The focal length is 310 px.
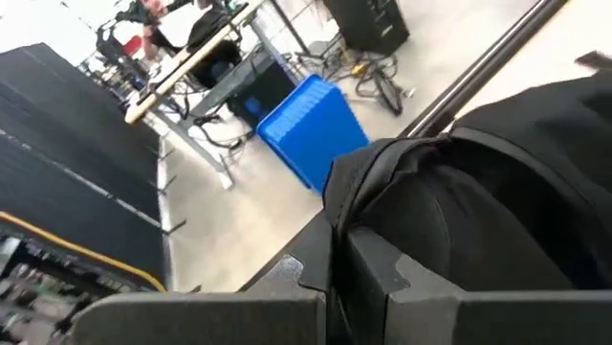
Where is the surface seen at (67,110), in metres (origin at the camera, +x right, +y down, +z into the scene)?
(-2.262, -0.603, 2.871)

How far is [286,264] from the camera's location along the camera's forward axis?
0.068 meters

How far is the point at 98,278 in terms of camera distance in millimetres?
2175

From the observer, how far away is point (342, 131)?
5.145ft

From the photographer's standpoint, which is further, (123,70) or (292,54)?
(292,54)

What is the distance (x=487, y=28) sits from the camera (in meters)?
1.913

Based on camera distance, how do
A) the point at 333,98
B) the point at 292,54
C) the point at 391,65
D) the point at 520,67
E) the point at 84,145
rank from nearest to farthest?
the point at 520,67
the point at 333,98
the point at 391,65
the point at 84,145
the point at 292,54

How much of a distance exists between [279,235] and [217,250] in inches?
21.54

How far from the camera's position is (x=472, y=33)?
195.8 cm

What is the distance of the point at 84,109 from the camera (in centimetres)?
317.1

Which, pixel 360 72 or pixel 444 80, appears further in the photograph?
pixel 360 72

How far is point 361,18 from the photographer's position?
89.34 inches

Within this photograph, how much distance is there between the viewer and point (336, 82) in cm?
257.3

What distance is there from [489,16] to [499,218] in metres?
2.370

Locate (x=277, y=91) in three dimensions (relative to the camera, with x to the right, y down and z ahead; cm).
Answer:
(-24.6, -66.5, 247.1)

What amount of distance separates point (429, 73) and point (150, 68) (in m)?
2.026

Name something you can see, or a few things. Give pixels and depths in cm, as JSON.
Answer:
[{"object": "backpack", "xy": [497, 220], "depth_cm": 12.8}]

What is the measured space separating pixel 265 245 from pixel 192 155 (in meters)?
2.062
